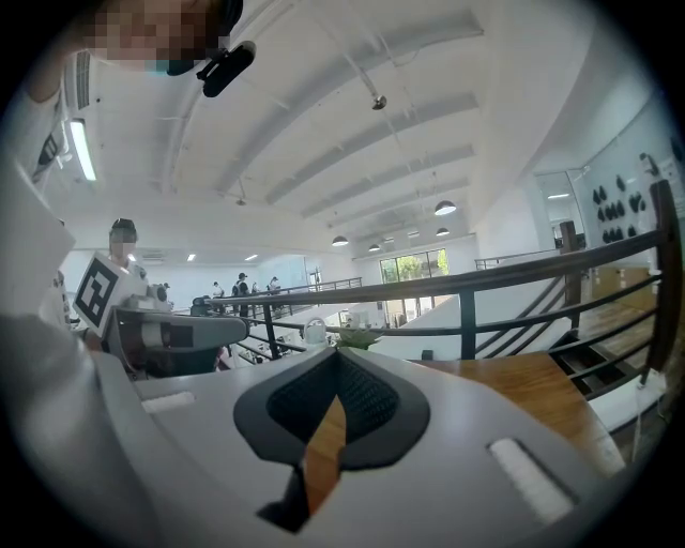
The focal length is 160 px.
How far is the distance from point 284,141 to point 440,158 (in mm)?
3510

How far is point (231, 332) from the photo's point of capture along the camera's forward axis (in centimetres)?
13.0

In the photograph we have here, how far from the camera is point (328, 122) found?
7.310 ft

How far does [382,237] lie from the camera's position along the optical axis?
241.29 inches

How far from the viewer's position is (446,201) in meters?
3.058

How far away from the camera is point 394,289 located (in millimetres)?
706

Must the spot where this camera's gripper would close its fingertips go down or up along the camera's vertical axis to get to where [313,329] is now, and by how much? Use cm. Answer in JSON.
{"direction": "down", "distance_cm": 16.1}

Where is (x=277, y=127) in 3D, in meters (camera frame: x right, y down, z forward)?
(-0.986, -2.302, 2.054)

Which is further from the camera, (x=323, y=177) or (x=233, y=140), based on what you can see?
(x=323, y=177)

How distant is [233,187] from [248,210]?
0.945 meters

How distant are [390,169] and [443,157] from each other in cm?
136.6

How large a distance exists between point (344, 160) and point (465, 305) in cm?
375.9

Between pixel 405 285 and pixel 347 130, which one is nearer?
pixel 405 285

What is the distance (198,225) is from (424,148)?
5706mm

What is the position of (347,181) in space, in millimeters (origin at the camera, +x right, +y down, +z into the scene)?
(242, -2387, 4094)

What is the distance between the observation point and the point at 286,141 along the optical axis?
2.465 m

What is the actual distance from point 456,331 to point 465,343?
0.211 ft

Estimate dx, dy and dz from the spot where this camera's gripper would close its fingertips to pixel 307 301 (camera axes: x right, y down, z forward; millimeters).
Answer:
(-189, 151, 905)

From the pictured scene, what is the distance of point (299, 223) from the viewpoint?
5259 millimetres

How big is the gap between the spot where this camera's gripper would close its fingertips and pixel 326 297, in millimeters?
821

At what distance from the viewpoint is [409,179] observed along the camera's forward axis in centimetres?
383.7

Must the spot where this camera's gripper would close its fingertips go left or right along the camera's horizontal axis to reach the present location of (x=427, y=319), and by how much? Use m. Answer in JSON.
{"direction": "right", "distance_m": 1.103}

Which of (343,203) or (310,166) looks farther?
(343,203)

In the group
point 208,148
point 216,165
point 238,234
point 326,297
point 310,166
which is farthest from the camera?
point 238,234

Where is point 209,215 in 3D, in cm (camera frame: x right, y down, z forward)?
(-332.9, -138.2, 343.1)

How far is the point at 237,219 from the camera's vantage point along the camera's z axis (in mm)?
3984

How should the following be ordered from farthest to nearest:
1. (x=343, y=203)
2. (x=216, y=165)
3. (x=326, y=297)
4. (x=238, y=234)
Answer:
1. (x=343, y=203)
2. (x=238, y=234)
3. (x=216, y=165)
4. (x=326, y=297)
